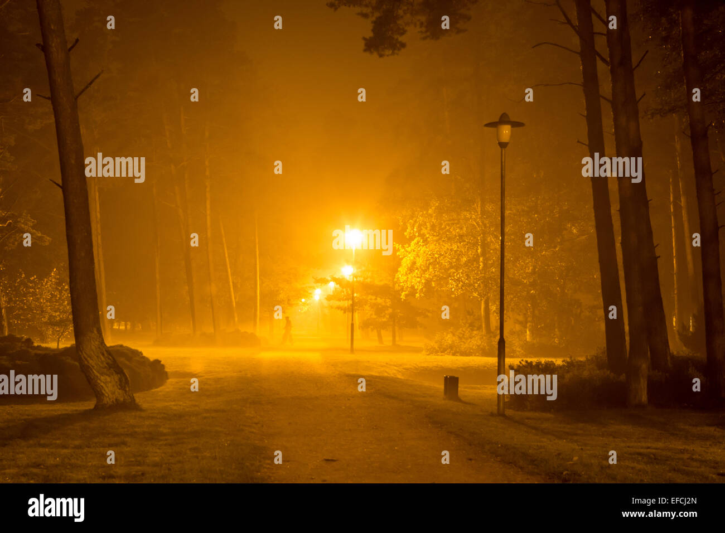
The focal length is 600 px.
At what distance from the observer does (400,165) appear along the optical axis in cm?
4662

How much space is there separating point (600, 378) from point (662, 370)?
72.8 inches

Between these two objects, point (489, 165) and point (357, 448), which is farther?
point (489, 165)

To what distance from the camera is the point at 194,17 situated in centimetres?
4325

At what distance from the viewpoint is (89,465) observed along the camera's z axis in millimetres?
9031

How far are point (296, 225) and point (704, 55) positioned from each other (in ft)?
157

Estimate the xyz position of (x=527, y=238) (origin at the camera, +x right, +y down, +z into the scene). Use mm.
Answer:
(9855, -1651, 35688)

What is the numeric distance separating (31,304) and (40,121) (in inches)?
380

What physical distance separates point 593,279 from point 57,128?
3396 centimetres

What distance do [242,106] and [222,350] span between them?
22.4m

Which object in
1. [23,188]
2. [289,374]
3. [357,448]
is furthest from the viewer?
[23,188]

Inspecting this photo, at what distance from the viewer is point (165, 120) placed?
44125 mm

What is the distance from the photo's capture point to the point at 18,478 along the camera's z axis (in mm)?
8227

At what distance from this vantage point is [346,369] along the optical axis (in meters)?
25.1

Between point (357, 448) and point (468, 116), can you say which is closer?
point (357, 448)

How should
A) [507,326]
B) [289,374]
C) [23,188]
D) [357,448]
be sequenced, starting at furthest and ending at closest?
[507,326]
[23,188]
[289,374]
[357,448]

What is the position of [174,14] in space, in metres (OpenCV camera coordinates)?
(-13.46, -18.05, 42.69)

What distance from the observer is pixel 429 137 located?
147 ft

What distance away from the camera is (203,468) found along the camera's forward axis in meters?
8.95

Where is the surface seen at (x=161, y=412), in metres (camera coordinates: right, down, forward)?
(-4.68, 3.41, 13.88)

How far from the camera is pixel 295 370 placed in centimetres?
2406

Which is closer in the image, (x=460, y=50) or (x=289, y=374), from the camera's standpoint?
(x=289, y=374)

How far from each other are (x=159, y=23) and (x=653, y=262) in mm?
38482
